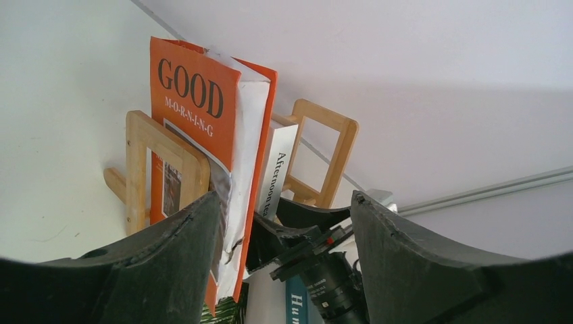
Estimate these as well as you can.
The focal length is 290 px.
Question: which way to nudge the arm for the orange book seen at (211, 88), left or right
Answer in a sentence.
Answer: In this image, the orange book seen at (211, 88) sits on the gripper's left.

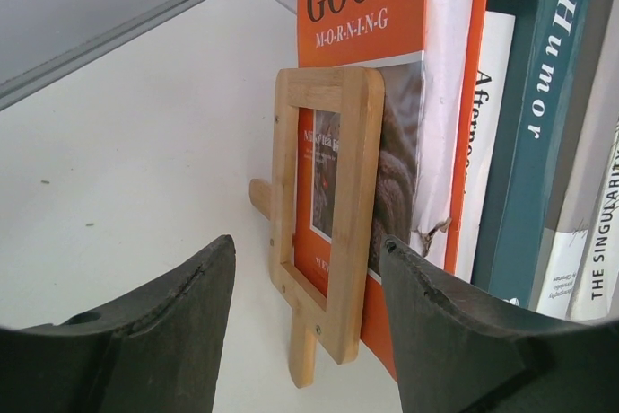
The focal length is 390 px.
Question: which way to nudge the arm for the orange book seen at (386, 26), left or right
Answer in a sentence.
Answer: In this image, the orange book seen at (386, 26) sits on the gripper's right.

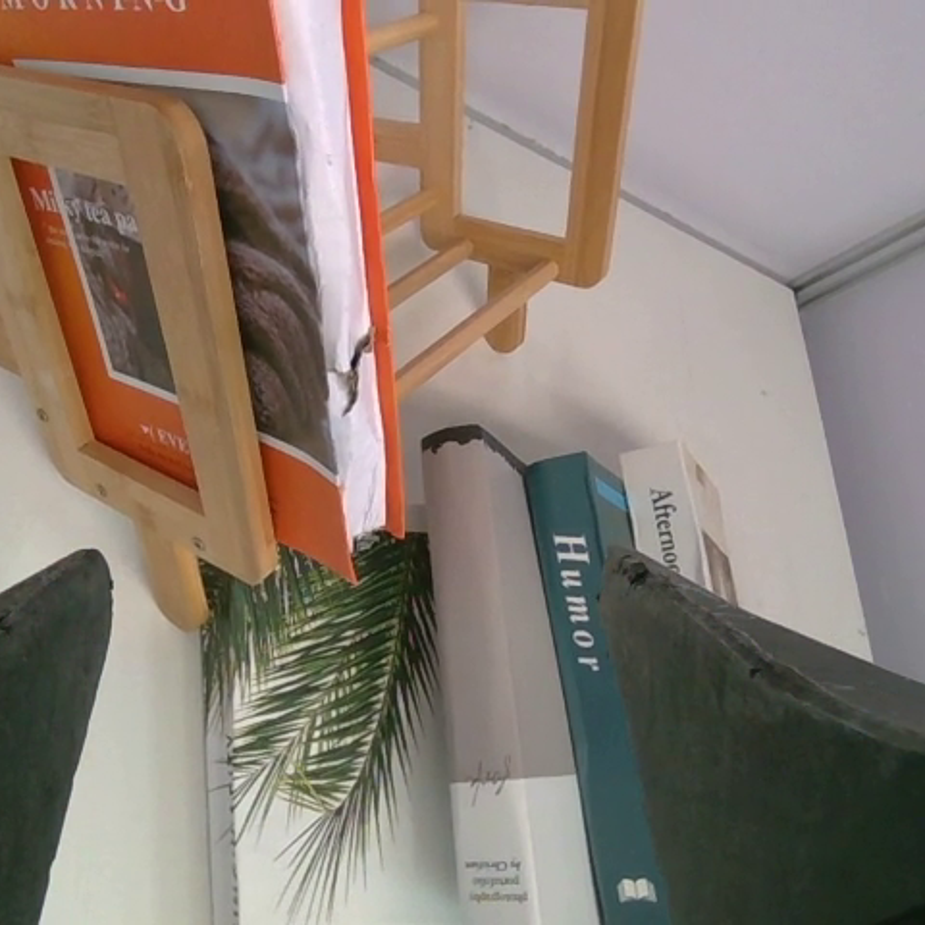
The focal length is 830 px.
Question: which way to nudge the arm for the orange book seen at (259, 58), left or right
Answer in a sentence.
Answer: In this image, the orange book seen at (259, 58) sits on the gripper's left.

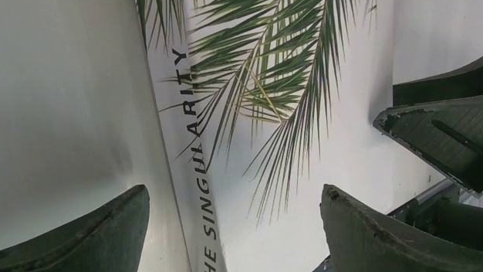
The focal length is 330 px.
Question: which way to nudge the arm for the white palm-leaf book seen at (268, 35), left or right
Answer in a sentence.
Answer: In this image, the white palm-leaf book seen at (268, 35) sits on the gripper's right.

